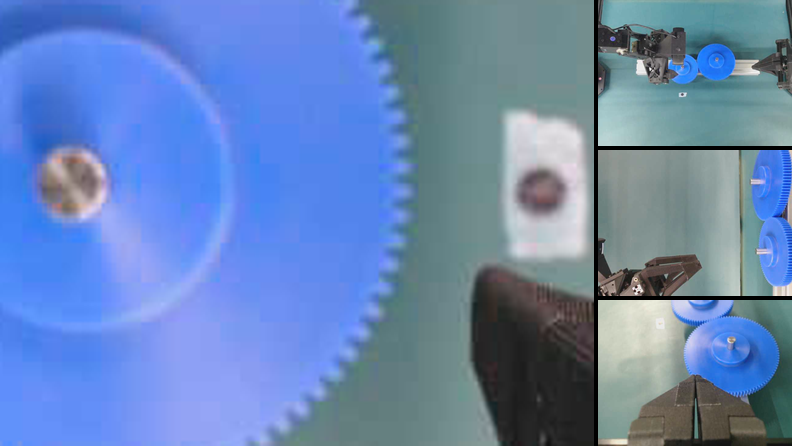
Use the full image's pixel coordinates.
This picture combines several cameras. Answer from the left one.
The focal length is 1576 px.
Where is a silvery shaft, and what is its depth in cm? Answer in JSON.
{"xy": [75, 179], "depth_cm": 28.0}
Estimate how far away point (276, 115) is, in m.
0.304
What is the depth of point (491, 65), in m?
0.359
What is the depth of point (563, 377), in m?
0.132
